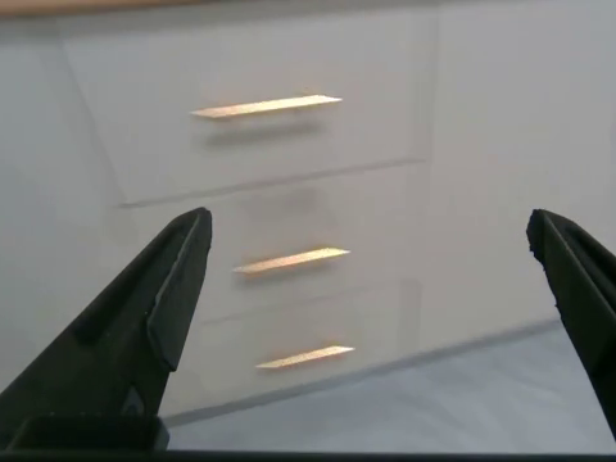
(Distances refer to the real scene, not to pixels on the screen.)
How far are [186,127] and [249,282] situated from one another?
261 millimetres

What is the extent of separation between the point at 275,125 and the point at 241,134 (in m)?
0.04

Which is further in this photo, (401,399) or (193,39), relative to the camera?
(401,399)

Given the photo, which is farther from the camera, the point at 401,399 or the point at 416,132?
the point at 401,399

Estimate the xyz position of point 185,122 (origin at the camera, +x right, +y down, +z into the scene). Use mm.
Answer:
(-140, -125, 495)

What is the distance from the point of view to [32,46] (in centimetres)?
42.2

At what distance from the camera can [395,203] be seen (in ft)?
2.06

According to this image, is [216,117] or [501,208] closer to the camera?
[216,117]

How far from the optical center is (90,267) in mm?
585

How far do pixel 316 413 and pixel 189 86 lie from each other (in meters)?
0.64

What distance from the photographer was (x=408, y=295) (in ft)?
2.48

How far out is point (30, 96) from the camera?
44.8 cm

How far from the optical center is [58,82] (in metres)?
0.45

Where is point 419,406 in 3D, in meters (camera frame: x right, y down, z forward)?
(0.218, 0.342, 0.802)

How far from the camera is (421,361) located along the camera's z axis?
2.896 feet

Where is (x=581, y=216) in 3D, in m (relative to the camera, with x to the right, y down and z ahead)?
(0.512, -0.028, 0.739)

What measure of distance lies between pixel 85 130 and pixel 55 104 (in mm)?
36

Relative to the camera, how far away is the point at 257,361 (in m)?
0.77

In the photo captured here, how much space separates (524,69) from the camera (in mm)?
540

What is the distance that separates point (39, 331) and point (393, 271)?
54.2 centimetres

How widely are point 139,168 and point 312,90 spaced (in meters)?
0.23
